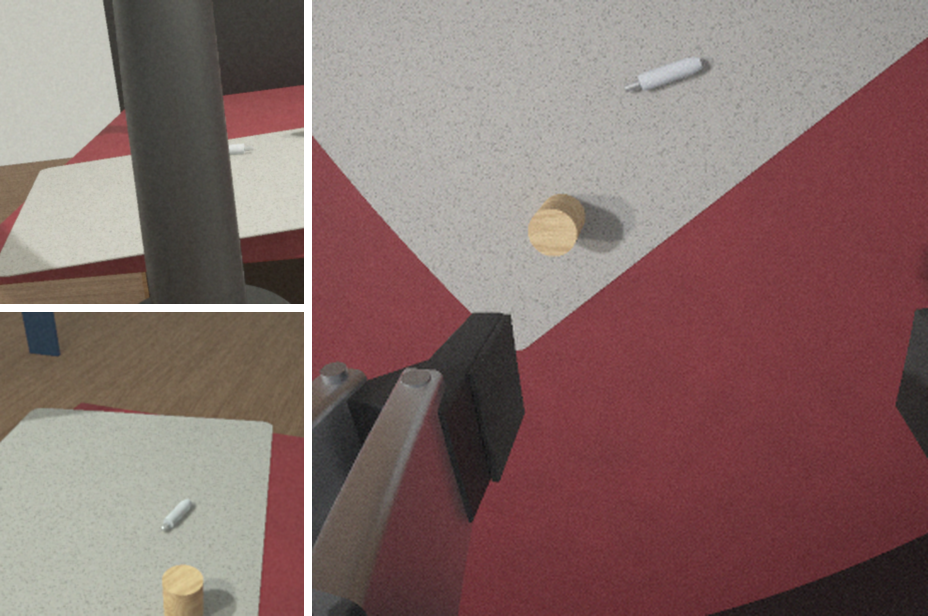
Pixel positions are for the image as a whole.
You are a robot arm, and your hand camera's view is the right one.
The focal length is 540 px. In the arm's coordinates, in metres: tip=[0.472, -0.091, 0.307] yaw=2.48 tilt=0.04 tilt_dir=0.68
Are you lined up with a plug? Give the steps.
Plug: pixel (664, 73)
Going straight down, the gripper lands at: (684, 140)
Offset right in the image ≈ -0.012 m
Offset up in the image ≈ 0.045 m
Image right, in the arm's axes = (cos(yaw), sin(yaw)) = (cos(2.48), sin(2.48)) = (-0.789, 0.614)
Image up, in the arm's axes = (-sin(yaw), cos(yaw)) = (-0.614, -0.789)
Move = offset right × image right + offset up × image up = -0.012 × (-0.789, 0.614) + 0.045 × (-0.614, -0.789) = (-0.018, -0.043) m
New position = tip + move = (0.472, -0.091) + (-0.018, -0.043) = (0.454, -0.134) m
Distance to move = √((-0.018)² + (-0.043)²) = 0.047 m
Lined up (within 0.02 m)? 0.047 ≥ 0.02, so no
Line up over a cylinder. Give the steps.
Cylinder: pixel (555, 225)
Going straight down, the gripper lands at: (684, 140)
Offset right in the image ≈ -0.081 m
Offset up in the image ≈ -0.047 m
Image right, in the arm's axes = (cos(yaw), sin(yaw)) = (cos(2.48), sin(2.48)) = (-0.789, 0.614)
Image up, in the arm's axes = (-sin(yaw), cos(yaw)) = (-0.614, -0.789)
Move = offset right × image right + offset up × image up = -0.081 × (-0.789, 0.614) + (-0.047) × (-0.614, -0.789) = (0.093, -0.013) m
New position = tip + move = (0.472, -0.091) + (0.093, -0.013) = (0.565, -0.104) m
Distance to move = √(0.093² + (-0.013)²) = 0.094 m
Already lined up (within 0.02 m)? 0.094 ≥ 0.02, so no
